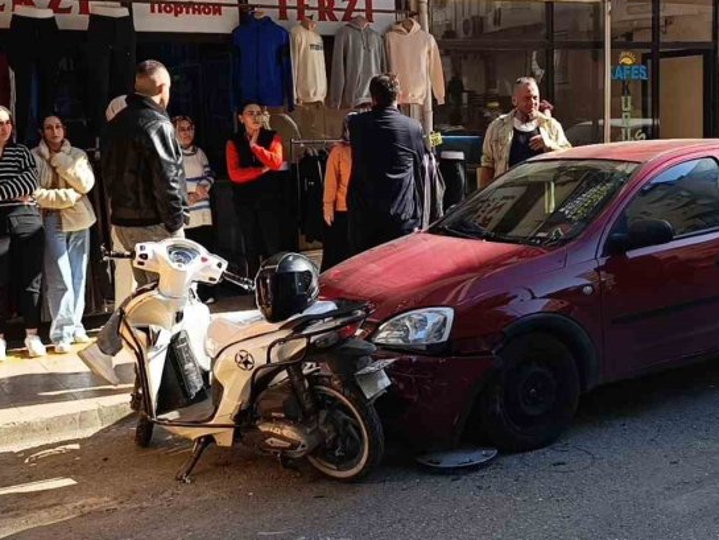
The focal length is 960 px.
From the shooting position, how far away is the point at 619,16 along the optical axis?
37.7ft

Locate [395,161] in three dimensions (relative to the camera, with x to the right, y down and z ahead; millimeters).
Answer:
(255, -769, 6829)

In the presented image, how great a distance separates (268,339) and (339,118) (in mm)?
5593

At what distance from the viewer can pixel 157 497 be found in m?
4.84

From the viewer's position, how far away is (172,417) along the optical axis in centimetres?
516

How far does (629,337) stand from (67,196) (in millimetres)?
4400

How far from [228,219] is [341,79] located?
1.83m

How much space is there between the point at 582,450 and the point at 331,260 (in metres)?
4.04

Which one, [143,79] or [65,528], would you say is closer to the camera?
[65,528]

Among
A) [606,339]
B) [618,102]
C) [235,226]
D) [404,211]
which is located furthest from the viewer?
[618,102]

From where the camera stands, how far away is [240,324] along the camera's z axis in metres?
5.04

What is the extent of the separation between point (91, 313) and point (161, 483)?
12.0 feet

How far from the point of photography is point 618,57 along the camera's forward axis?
11.5 meters

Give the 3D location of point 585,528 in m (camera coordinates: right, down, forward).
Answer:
(0.96, 1.11, 4.07)

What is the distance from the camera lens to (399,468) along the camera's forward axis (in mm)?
4947

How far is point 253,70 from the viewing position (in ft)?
29.5

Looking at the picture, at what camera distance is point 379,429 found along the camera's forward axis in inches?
179

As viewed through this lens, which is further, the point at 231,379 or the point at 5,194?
the point at 5,194

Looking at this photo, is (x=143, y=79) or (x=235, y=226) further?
(x=235, y=226)

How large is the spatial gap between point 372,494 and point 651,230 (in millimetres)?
2071

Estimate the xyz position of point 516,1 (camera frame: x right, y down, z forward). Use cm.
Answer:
(177, -302, 1070)

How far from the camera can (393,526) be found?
13.9ft

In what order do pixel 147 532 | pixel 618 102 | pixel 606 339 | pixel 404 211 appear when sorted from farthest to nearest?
pixel 618 102 → pixel 404 211 → pixel 606 339 → pixel 147 532
